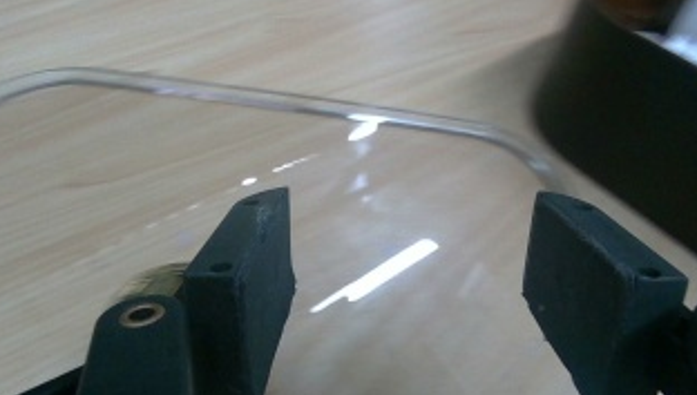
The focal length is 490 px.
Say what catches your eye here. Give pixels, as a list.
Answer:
- clear lid (228, 135)

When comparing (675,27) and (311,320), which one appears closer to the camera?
(311,320)

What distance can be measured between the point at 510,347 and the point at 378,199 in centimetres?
7.3

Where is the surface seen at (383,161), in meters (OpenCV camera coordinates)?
(0.015, -0.015, 0.205)

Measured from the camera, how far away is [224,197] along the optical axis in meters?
0.186

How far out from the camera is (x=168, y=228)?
17.6cm

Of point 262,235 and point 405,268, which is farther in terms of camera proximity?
point 405,268

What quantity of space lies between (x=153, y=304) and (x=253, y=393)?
0.85 inches

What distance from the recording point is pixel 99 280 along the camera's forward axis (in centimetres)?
16.1

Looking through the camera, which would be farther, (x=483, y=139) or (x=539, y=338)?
(x=483, y=139)

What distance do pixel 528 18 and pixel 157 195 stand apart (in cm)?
23.7

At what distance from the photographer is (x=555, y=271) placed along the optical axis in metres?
0.092

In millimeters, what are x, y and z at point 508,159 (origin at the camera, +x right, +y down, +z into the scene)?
(70, -17, 211)

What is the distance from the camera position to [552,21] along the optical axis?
0.294 m

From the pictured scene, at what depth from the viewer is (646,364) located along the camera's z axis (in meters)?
0.073

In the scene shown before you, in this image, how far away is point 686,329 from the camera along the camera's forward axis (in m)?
0.068

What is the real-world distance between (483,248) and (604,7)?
10.0cm

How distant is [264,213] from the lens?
3.63 inches
